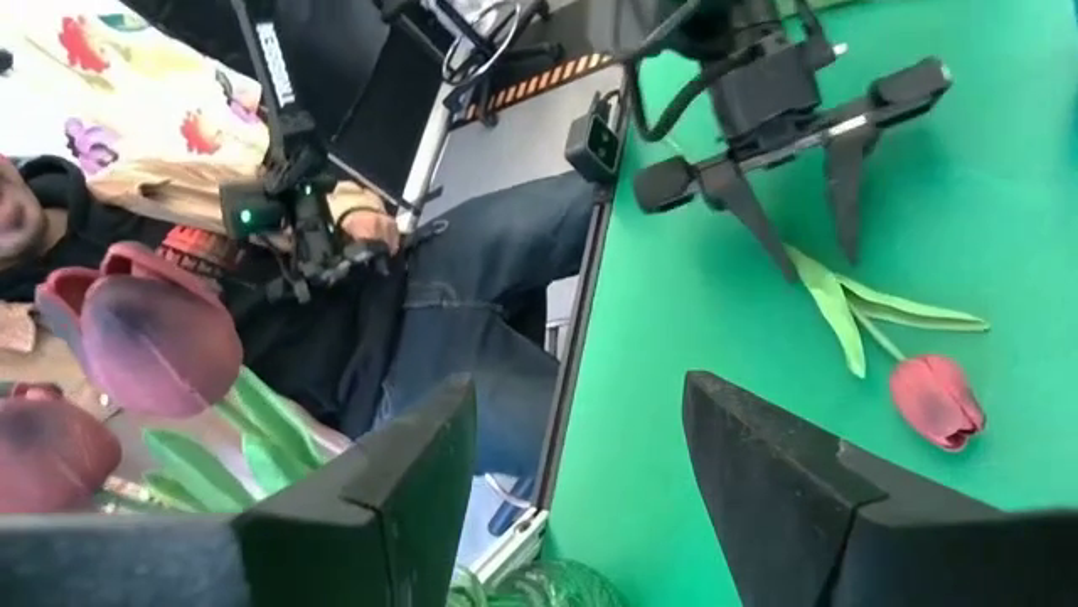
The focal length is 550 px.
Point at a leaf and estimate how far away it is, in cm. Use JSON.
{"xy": [821, 284], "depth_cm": 35.1}
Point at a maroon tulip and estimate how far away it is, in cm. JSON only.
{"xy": [933, 397], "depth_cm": 26.5}
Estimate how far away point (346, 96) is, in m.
2.307
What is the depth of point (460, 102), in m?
2.635
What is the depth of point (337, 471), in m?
0.065
